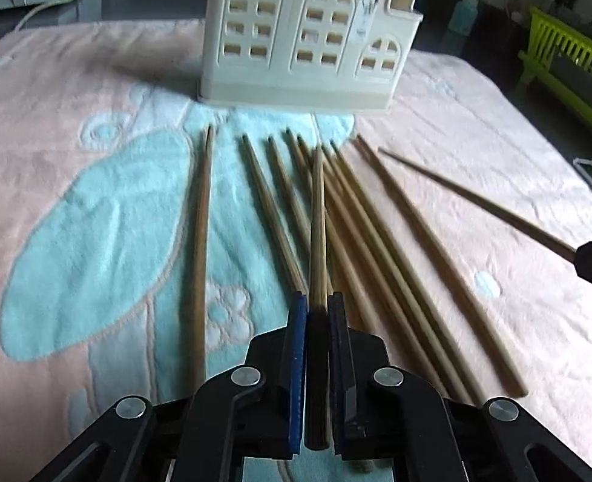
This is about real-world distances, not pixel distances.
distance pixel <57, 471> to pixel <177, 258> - 15.4 cm
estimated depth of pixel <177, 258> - 19.9 cm
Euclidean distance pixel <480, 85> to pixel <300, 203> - 45.5 cm
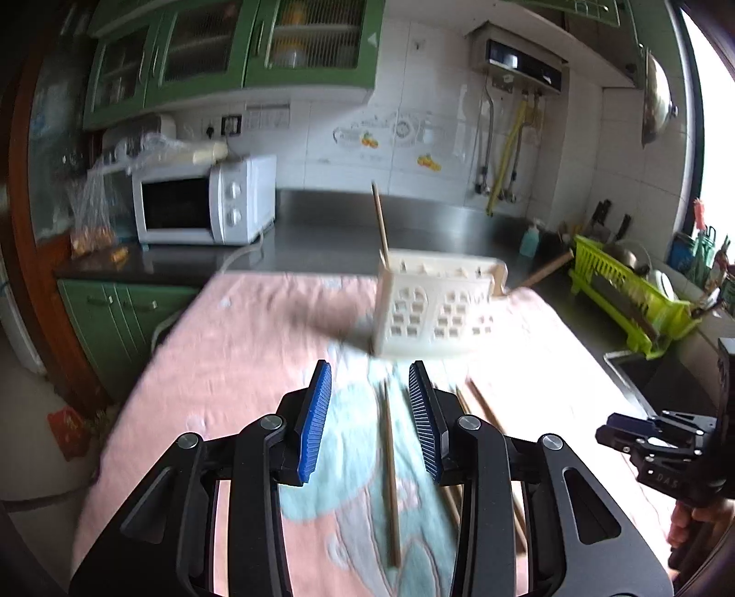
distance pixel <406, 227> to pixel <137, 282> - 98.9 cm
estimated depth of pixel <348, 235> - 93.8 cm
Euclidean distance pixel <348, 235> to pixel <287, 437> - 90.1 cm
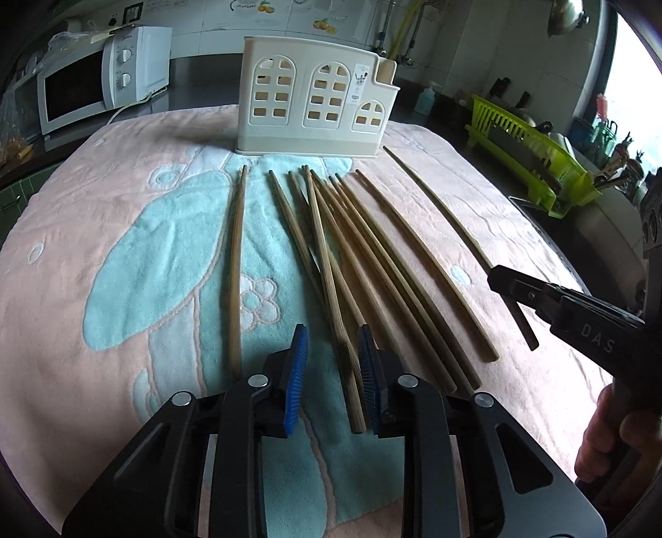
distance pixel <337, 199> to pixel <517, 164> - 63.3 cm
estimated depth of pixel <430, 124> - 74.6 cm
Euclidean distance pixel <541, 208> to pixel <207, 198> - 74.9 cm
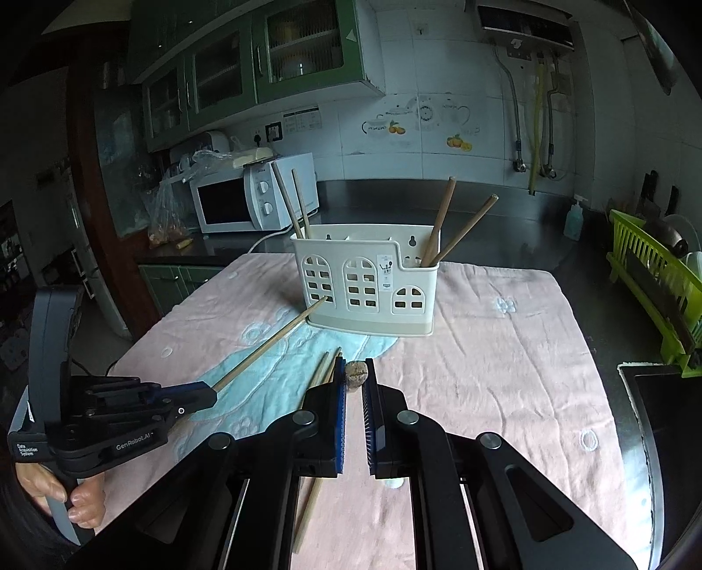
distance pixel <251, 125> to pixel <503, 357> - 133.6 cm
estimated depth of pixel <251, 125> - 103.2 cm
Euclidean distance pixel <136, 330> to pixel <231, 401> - 130.8 cm
